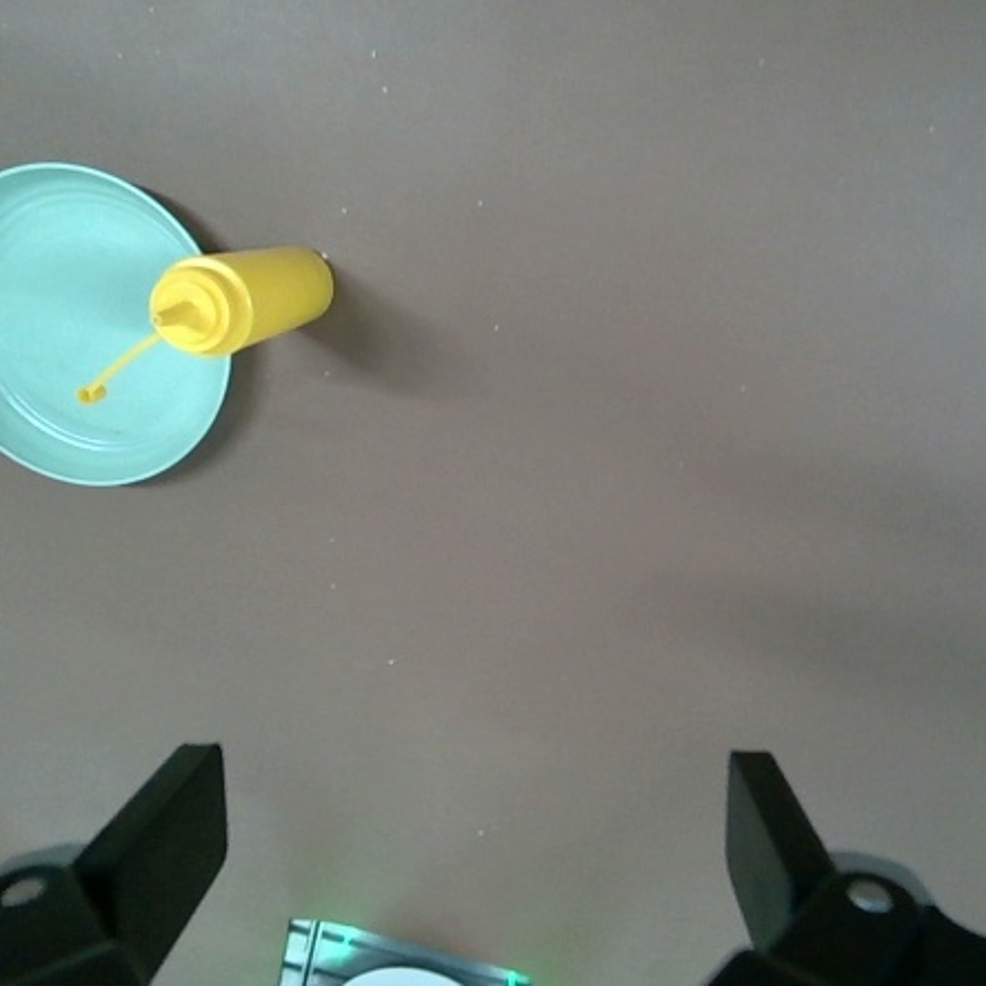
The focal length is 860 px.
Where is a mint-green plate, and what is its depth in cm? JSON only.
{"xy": [43, 263], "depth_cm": 53.4}
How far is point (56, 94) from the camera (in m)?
0.511
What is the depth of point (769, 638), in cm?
57.5
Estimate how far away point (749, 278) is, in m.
0.514
